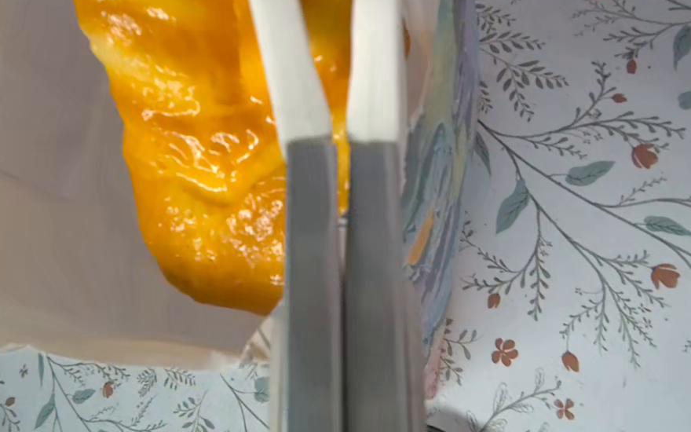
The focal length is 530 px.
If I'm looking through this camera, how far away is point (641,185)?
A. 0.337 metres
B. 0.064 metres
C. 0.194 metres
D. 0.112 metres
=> A.
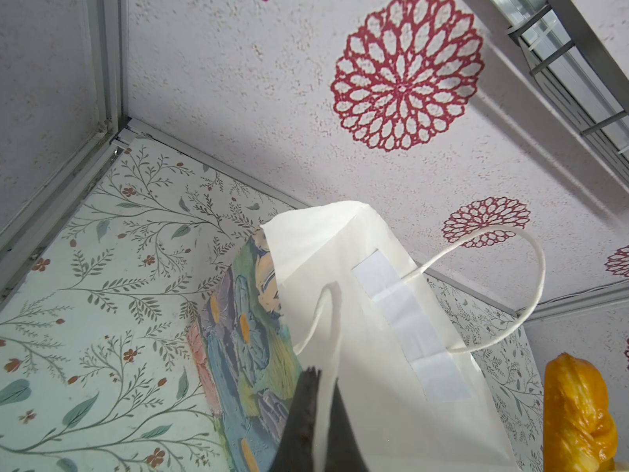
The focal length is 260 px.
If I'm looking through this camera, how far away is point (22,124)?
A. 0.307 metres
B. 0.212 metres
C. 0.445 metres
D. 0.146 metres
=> A.
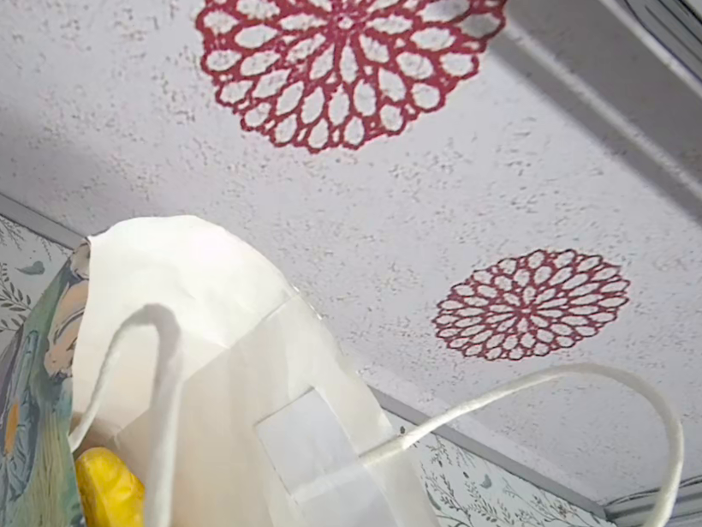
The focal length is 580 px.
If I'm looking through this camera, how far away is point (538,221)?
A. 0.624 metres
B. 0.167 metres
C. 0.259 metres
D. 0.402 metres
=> A.
